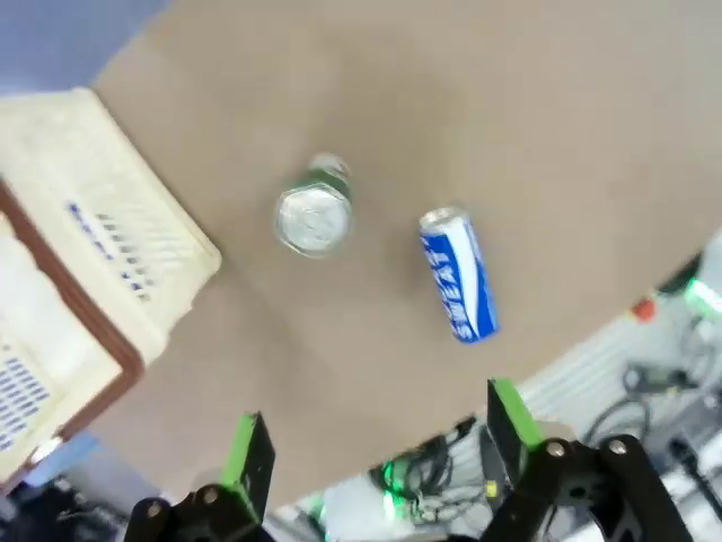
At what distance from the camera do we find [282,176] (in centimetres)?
38.5

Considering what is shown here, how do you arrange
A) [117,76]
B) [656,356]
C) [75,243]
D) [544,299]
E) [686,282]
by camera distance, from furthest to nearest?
[656,356]
[686,282]
[544,299]
[117,76]
[75,243]

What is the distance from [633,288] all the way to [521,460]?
0.474m

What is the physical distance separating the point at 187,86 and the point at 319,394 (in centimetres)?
38.5

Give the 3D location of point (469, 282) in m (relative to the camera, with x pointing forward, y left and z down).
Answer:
(0.384, -0.098, -0.009)

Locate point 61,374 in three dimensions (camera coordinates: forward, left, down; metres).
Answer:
(0.462, 0.442, 0.118)

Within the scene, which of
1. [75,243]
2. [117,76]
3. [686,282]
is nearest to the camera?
[75,243]

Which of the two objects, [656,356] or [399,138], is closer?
[399,138]

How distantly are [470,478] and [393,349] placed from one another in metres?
0.409

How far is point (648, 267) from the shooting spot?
44.9 centimetres

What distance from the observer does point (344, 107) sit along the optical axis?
0.360 metres

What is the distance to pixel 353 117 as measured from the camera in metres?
0.365

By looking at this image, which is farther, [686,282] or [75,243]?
[686,282]

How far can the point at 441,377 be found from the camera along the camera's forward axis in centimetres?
49.8

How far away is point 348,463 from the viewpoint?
55.3 centimetres

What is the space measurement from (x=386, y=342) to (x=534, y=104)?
1.022 ft

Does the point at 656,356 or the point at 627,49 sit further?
the point at 656,356

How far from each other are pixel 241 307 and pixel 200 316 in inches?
2.12

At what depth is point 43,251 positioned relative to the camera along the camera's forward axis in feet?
0.643

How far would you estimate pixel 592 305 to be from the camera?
467 mm

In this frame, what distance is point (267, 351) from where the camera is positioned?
0.470 m

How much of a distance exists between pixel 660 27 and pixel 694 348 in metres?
0.643

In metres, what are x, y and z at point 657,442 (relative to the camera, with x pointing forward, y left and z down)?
(0.764, -0.697, 0.361)
